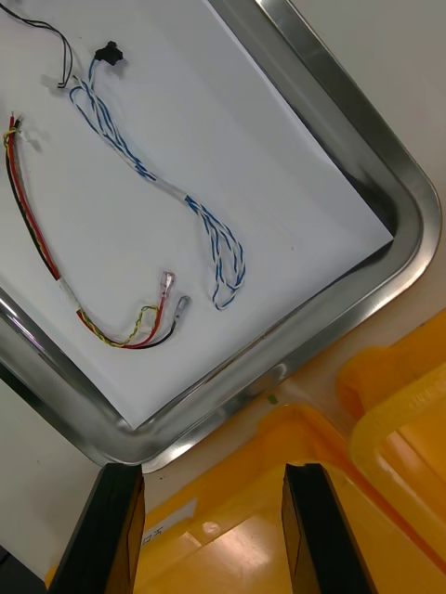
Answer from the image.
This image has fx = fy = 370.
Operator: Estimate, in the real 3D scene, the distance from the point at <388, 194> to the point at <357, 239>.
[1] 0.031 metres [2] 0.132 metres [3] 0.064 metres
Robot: [1]
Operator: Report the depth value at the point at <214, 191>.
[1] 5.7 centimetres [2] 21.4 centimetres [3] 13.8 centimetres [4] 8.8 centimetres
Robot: [2]
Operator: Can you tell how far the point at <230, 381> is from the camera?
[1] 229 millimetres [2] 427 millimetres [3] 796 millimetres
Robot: [1]
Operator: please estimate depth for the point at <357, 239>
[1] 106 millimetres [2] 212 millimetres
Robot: [2]
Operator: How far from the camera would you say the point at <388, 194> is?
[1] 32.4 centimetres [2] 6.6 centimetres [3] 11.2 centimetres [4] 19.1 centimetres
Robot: [4]
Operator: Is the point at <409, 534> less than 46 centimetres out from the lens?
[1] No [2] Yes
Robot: [2]
